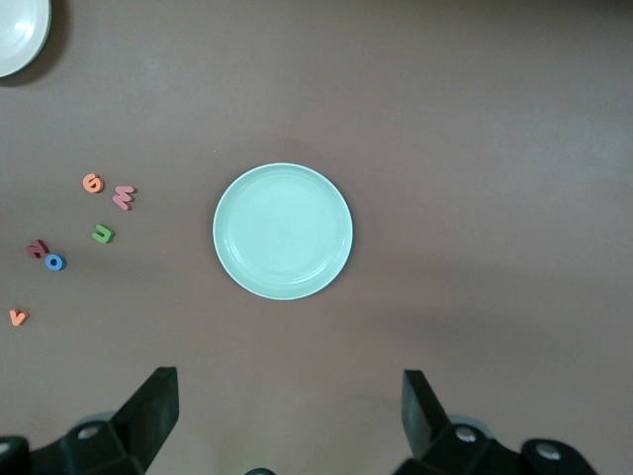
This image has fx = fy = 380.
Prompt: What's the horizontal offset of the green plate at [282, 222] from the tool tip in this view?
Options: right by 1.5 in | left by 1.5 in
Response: left by 1.5 in

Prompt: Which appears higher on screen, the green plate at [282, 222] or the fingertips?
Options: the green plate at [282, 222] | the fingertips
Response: the green plate at [282, 222]

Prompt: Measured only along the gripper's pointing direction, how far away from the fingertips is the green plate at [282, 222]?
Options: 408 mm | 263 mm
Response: 408 mm

